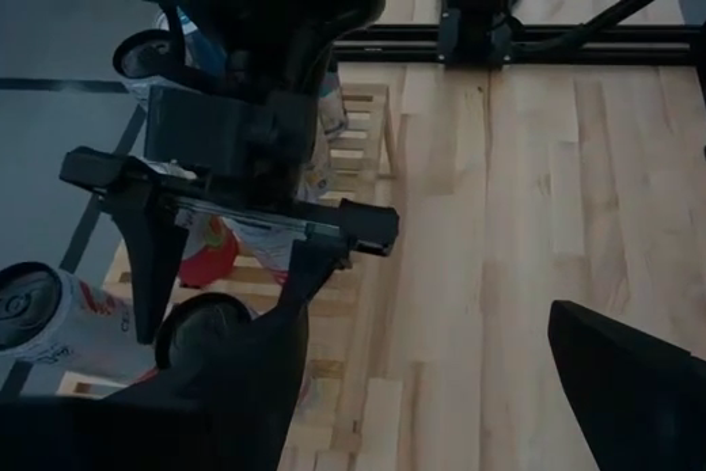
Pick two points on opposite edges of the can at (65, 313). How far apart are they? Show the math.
Real size: about 5.7 cm
Edge pixels: (53, 365), (75, 275)
Size in pixels = sqrt((75 - 53)^2 + (365 - 275)^2) = 93 px
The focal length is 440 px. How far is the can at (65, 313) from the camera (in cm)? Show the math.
Depth = focal length * real size / size in pixels = 440 * 5.7 / 93 = 27.0 cm
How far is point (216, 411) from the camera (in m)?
0.06
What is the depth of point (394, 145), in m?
0.63
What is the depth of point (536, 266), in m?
0.59
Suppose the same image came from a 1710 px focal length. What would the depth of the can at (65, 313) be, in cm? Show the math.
Depth = focal length * real size / size in pixels = 1710 * 5.7 / 93 = 104.8 cm
